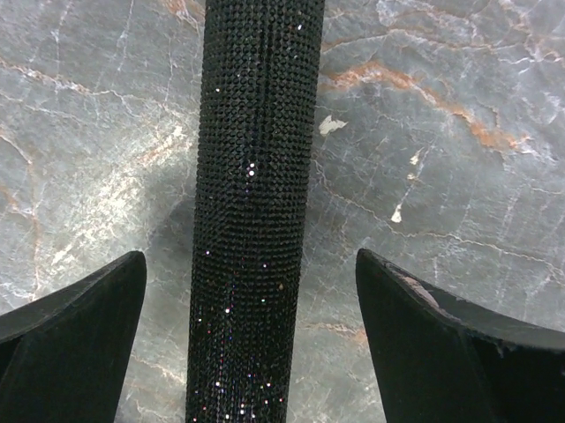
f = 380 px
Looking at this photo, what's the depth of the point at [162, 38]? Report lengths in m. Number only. 0.141
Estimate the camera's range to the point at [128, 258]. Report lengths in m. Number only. 0.131
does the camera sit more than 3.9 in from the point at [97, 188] Yes
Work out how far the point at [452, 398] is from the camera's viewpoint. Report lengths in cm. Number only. 8.0
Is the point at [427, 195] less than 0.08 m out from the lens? No
